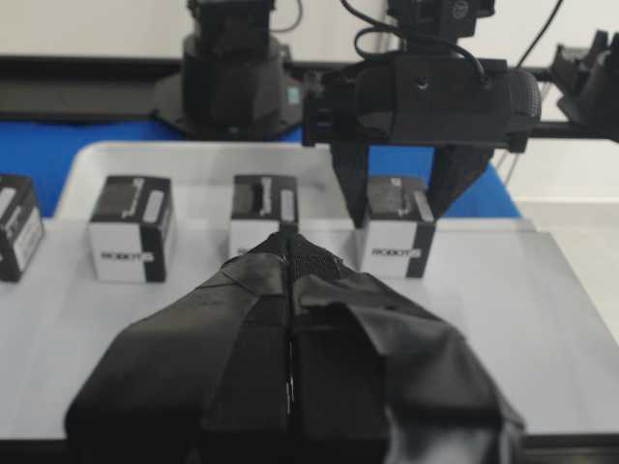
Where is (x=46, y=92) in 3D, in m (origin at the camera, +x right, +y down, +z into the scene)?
(-0.327, -0.176, 0.799)

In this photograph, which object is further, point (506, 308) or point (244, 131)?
point (244, 131)

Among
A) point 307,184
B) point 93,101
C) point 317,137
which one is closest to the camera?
point 317,137

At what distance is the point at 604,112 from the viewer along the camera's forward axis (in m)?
0.777

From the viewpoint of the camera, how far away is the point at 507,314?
0.441 metres

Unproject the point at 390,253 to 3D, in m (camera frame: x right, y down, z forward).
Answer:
(0.069, 0.020, 0.459)

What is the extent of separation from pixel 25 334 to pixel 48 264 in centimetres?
6.8

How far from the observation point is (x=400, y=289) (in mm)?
456

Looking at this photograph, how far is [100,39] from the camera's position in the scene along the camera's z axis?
1.546 metres

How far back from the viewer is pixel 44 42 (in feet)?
5.062

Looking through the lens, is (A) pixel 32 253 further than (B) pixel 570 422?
Yes

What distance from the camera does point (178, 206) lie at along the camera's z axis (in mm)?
624

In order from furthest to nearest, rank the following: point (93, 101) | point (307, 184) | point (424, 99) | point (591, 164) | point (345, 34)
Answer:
point (591, 164), point (345, 34), point (93, 101), point (307, 184), point (424, 99)

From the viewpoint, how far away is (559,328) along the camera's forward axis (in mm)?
433

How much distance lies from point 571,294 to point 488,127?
0.174 m

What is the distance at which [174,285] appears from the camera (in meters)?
0.446

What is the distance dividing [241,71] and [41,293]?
0.377m

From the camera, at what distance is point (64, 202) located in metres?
0.564

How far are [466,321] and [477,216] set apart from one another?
0.236 metres

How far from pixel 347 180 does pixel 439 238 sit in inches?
4.33

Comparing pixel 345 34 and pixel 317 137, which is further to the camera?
pixel 345 34

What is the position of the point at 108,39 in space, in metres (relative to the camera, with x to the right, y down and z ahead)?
(-0.476, -0.475, 1.547)
